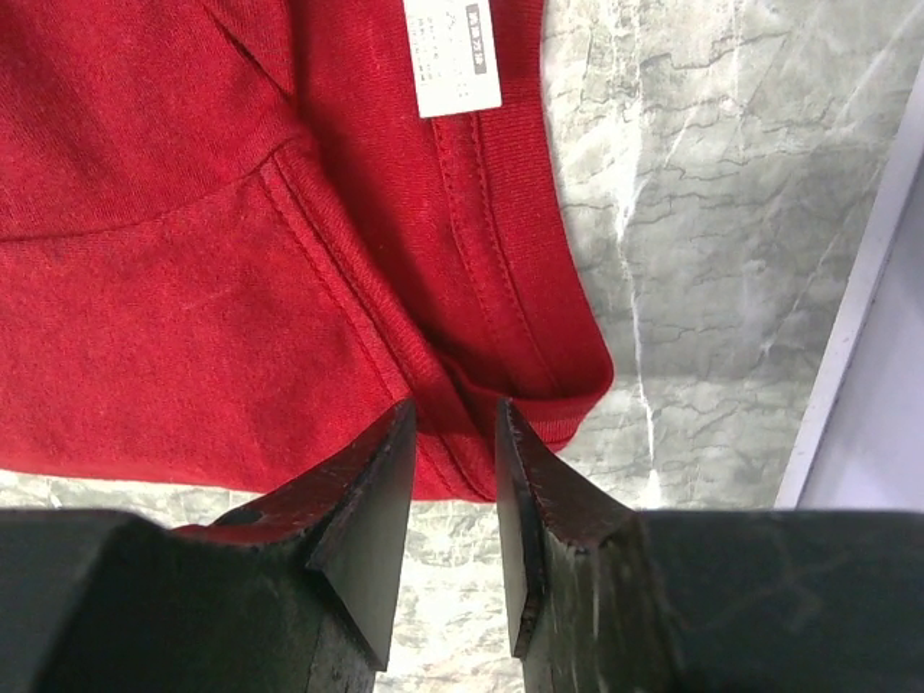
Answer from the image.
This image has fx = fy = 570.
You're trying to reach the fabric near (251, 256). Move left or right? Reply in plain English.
Pretty sure it's left.
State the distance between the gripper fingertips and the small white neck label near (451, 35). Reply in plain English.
It measures 0.088 m.
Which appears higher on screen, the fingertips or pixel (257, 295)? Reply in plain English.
In the image, pixel (257, 295) appears higher than the fingertips.
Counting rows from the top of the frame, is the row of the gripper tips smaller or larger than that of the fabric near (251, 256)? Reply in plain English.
The row number is larger for the gripper tips.
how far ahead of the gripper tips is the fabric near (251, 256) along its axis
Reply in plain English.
The fabric near (251, 256) is 0.026 m ahead.
